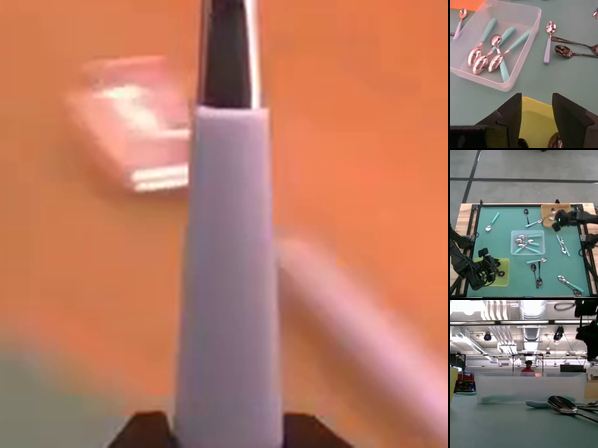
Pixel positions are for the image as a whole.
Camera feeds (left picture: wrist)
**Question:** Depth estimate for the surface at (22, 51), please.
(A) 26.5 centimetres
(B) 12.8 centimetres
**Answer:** A

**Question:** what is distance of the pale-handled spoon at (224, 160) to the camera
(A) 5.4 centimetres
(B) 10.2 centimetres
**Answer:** B

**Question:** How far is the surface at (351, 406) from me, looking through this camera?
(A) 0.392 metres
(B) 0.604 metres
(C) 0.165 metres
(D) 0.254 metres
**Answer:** D

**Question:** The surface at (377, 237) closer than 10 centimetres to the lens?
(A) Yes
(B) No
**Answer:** B

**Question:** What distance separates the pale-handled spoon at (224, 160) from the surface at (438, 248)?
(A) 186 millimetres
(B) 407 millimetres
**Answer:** A

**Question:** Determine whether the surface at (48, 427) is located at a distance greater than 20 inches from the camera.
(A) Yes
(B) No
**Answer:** B

